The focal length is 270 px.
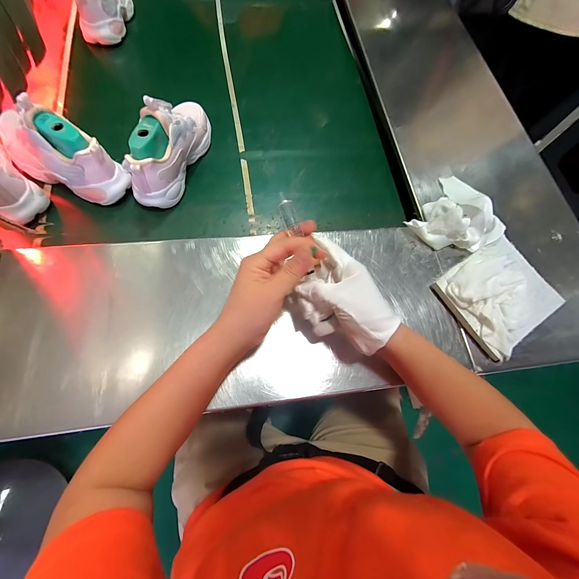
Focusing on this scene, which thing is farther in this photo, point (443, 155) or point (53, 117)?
point (443, 155)

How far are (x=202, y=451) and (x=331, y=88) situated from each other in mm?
763

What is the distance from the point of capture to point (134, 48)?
58.8 cm

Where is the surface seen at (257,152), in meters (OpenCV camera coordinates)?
(-0.061, -0.257, 0.503)

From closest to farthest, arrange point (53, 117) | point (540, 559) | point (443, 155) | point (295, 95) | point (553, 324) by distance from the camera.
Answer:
point (540, 559), point (53, 117), point (553, 324), point (443, 155), point (295, 95)

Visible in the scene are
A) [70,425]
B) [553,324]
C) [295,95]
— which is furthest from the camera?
[295,95]

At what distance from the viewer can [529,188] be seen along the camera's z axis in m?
0.478

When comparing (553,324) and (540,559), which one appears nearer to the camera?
(540,559)

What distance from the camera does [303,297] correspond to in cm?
30.7

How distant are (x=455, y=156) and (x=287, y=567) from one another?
24.21 inches

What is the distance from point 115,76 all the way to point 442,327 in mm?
771

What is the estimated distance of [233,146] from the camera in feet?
1.653

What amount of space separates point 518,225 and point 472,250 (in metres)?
0.129

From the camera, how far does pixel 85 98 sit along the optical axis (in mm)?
503

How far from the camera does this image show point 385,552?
0.670 ft

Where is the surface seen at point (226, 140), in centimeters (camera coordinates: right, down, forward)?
(-11.9, -28.1, 50.7)

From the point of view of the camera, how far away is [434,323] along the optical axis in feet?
1.244

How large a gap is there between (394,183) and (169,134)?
1.315 feet

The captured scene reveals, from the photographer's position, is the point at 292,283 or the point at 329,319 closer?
the point at 292,283

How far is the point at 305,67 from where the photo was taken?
609 mm

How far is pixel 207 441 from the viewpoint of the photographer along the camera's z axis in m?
0.468

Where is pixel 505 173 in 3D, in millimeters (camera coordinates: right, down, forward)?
(398, -214, 494)

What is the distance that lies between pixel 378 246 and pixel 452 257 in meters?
0.117
